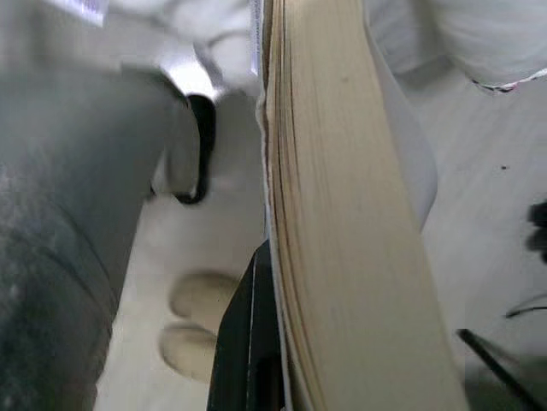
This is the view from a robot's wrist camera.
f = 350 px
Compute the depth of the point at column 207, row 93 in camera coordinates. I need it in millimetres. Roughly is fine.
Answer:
563 millimeters
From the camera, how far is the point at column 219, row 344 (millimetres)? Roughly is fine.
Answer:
74 millimeters
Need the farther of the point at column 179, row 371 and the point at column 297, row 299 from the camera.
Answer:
the point at column 179, row 371
